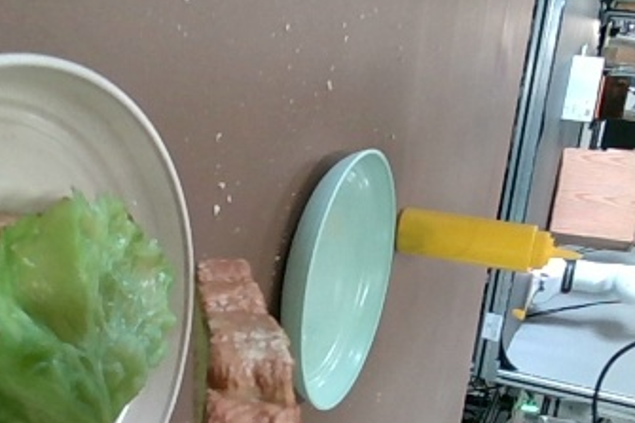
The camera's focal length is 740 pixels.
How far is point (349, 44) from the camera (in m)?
0.520
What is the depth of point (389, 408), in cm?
90.2
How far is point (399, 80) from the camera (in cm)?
64.7
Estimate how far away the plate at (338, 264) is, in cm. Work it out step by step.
Physical size ≈ 18.5 cm
Edges: (308, 400), (365, 150)
Apparent size = √((365 - 308)² + (400 - 150)²) = 256 px
Depth = focal length · physical size / apparent size = 740 · 18.5 / 256 = 53.5 cm
